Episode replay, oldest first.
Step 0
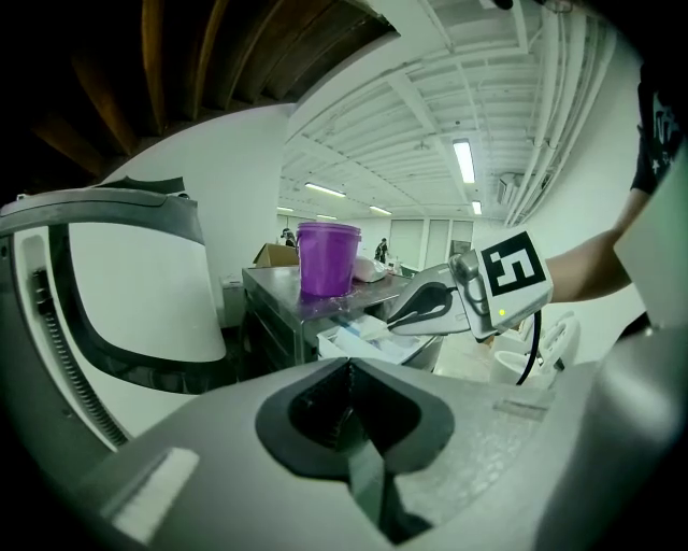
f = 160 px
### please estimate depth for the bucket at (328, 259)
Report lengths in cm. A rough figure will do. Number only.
36

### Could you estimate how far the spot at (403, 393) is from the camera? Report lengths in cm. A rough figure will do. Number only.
6

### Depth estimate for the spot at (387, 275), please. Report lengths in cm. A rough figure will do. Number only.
73

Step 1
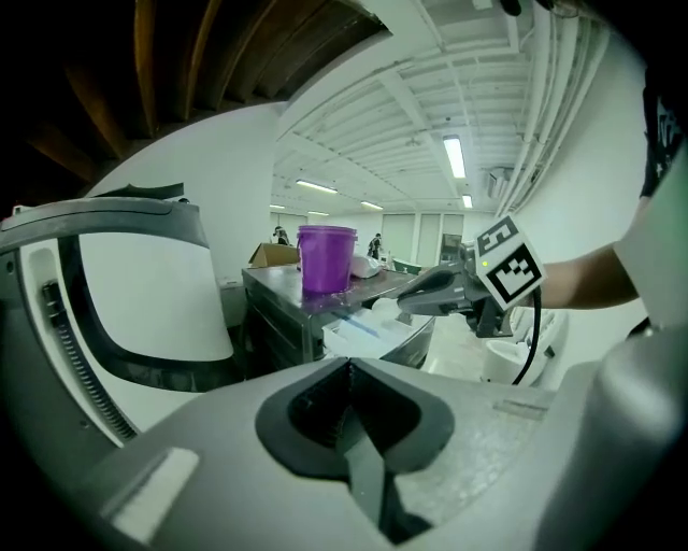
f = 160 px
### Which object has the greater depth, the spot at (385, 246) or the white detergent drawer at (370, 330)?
spot at (385, 246)

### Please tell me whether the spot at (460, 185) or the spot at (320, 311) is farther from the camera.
spot at (460, 185)

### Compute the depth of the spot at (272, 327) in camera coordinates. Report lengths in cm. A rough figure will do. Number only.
42

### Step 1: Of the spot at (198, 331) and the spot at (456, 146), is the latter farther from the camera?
Yes

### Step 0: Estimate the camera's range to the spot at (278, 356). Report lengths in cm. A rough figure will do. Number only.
36

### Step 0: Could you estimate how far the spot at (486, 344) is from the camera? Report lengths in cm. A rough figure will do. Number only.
196

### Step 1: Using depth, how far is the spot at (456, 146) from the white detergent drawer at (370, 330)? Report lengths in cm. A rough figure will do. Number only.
234

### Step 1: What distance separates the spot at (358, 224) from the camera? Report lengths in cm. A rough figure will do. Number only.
527

